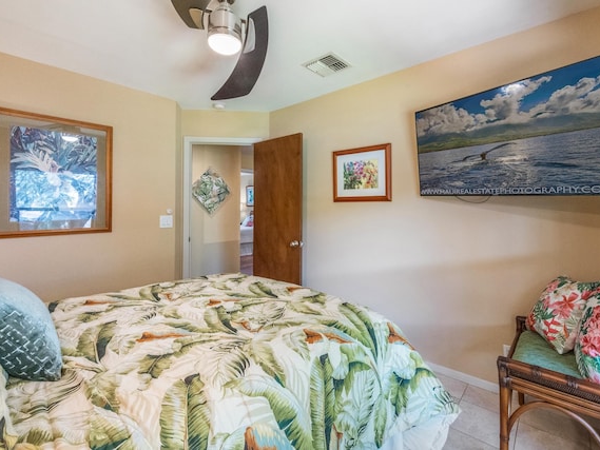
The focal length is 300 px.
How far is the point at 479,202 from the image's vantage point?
2031 millimetres

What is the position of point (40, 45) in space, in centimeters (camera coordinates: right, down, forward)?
(-181, -126, 214)

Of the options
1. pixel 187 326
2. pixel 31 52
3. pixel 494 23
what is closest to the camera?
pixel 187 326

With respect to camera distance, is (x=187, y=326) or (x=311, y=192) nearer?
(x=187, y=326)

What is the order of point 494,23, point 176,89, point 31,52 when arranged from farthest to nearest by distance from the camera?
point 176,89 → point 31,52 → point 494,23

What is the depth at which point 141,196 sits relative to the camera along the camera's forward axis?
2947 millimetres

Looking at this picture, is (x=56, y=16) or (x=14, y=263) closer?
(x=56, y=16)

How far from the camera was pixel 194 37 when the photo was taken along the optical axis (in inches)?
78.6

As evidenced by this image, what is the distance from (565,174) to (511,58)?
930mm

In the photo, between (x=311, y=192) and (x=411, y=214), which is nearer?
(x=411, y=214)

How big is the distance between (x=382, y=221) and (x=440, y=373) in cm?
128

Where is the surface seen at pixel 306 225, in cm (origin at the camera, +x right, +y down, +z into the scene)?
(7, 0, 316)

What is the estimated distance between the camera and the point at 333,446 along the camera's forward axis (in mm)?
1045

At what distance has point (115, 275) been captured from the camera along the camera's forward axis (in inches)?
110

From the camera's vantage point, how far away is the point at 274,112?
134 inches

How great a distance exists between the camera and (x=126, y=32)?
6.42 feet

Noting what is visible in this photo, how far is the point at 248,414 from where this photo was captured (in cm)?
85

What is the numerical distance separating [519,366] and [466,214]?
41.7 inches

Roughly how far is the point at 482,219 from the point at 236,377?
1.91 meters

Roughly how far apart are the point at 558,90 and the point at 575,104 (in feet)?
0.37

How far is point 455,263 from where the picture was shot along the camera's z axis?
2162 mm

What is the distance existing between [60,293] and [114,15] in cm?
213

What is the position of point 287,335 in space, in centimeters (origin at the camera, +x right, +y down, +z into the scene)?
(-5, 43, 116)
